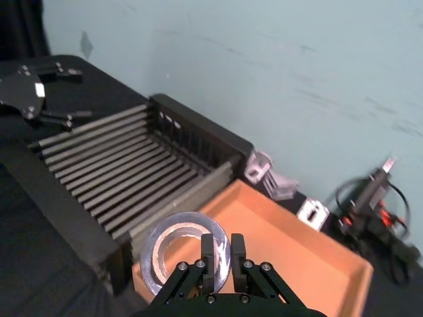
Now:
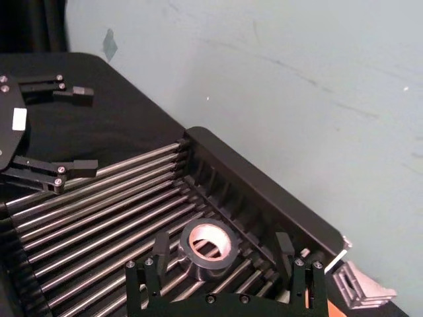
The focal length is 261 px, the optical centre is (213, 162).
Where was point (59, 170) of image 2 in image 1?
[68, 117]
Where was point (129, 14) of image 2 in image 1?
[99, 17]
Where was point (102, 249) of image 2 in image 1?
[101, 177]
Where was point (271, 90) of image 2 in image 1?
[208, 61]
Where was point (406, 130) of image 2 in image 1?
[288, 73]
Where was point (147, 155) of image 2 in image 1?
[123, 114]
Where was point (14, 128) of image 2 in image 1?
[38, 95]
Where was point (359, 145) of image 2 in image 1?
[266, 89]
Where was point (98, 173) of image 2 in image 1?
[91, 125]
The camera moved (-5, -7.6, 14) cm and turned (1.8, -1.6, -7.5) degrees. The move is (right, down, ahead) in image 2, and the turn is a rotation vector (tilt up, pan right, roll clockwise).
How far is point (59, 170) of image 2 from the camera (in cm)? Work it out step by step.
Match in image 1: (68, 117)
Lens distortion: small
Corrected for the turn = (68, 117) rotated by (-1.8, 1.6, 7.5) degrees = (85, 108)
Disparity in y = 108 - 170 = -62 px
Pixels from centre = 108 - 162 = -54 px
Depth = (focal length * move down - pixels from centre * move ahead) / disparity = (261 * (-7.6) - (-54) * 14) / (-62) = (-1983.6 - (-756)) / (-62) = -1227.6 / (-62) = 19.8 cm
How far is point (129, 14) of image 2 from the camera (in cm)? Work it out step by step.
Match in image 1: (99, 17)
Lens distortion: small
Corrected for the turn = (99, 17) rotated by (-1.8, 1.6, 7.5) degrees = (128, 16)
Disparity in y = 16 - 14 = 2 px, too small to triangulate
Depth: about 52.5 cm
